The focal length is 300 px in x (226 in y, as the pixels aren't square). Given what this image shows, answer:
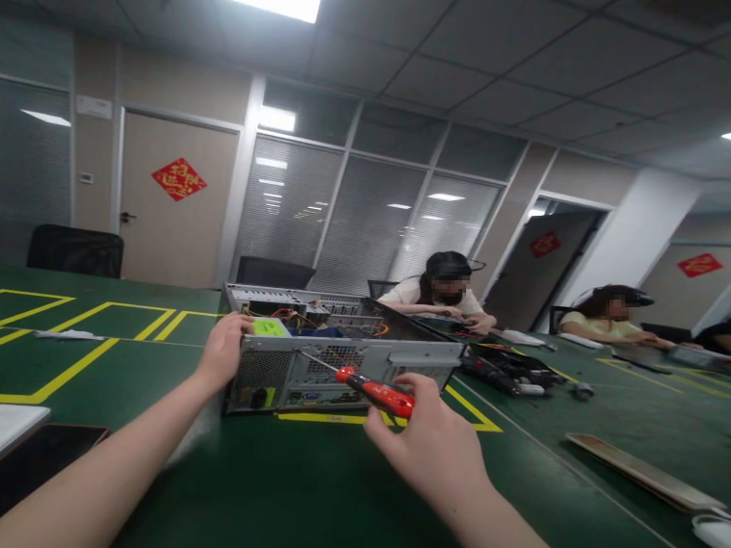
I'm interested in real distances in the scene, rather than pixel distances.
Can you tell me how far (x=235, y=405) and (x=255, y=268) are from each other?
53.86 inches

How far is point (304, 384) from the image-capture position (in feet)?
1.444

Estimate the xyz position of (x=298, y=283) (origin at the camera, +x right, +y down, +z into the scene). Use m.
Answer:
(-0.388, 0.073, 1.724)

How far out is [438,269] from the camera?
1477 mm

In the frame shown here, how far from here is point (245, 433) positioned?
0.394 m

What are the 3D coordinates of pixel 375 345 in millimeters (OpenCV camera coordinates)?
(15, 153, 485)

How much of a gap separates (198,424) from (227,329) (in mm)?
197

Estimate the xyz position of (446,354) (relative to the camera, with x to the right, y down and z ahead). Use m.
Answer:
(0.140, 0.190, 0.556)

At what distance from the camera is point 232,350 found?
0.353m

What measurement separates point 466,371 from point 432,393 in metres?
0.584

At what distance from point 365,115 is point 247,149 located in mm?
1157

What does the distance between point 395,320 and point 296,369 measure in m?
0.389

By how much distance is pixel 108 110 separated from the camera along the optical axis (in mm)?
2223

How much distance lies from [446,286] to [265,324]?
115.8 cm

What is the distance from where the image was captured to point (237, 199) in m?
2.755

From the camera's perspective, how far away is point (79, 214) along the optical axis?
2.284 metres

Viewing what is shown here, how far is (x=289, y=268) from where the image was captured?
5.716ft

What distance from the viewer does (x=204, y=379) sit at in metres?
0.318
